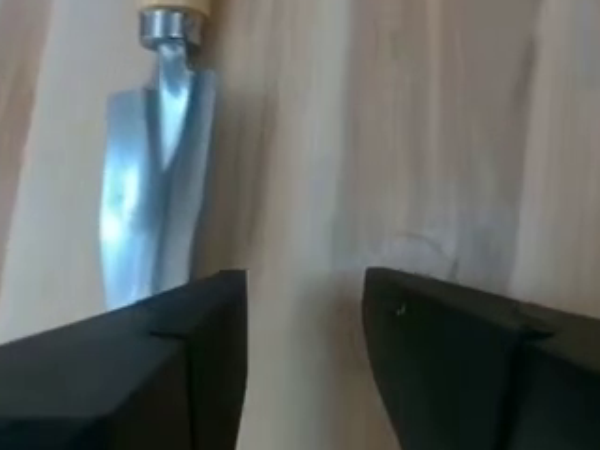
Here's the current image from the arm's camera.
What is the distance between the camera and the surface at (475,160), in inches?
Roughly 4.5 in.
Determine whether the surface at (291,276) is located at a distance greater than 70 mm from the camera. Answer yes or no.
Yes
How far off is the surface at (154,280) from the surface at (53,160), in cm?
Looks like 5.8 cm.
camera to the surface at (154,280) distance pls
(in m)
That's 0.131 m.
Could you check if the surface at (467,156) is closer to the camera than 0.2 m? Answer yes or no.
Yes
